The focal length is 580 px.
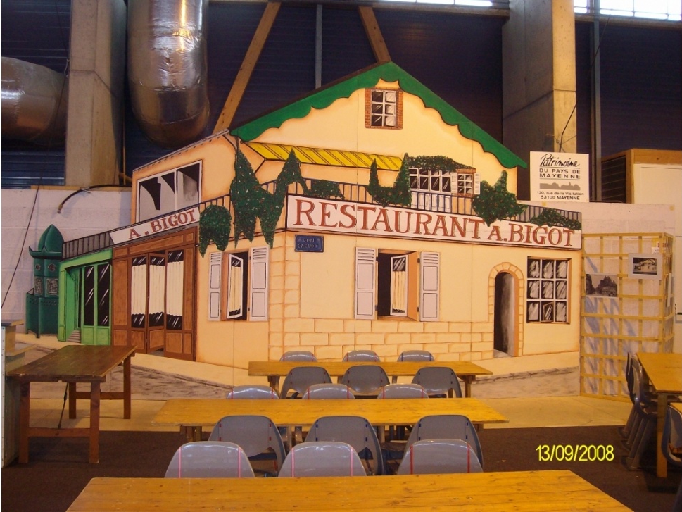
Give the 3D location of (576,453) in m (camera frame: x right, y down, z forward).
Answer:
(2.22, 1.85, 5.43)

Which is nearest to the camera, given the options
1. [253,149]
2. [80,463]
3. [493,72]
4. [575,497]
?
[575,497]

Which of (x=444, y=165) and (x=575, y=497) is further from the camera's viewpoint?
(x=444, y=165)

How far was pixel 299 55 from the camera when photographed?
873 centimetres

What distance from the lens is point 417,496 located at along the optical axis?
237 cm

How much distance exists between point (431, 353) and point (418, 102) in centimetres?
308

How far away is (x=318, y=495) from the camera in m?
2.36

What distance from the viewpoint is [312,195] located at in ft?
22.1

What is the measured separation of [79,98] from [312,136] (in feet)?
9.50

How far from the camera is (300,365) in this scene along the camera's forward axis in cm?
550

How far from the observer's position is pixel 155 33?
6660mm

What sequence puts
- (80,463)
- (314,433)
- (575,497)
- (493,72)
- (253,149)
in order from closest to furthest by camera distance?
(575,497) → (314,433) → (80,463) → (253,149) → (493,72)

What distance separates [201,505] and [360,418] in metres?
1.22

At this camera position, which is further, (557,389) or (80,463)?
(557,389)

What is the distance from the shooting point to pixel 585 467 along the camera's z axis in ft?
16.7

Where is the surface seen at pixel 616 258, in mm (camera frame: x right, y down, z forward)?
(3438, 35, 7224)

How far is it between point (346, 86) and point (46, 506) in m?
5.26

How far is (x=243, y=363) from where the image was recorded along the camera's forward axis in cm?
675

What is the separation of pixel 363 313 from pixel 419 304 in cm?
71

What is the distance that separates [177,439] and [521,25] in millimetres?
7358

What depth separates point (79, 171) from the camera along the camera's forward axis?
700cm

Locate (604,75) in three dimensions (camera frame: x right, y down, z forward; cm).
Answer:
(428, -293, 938)
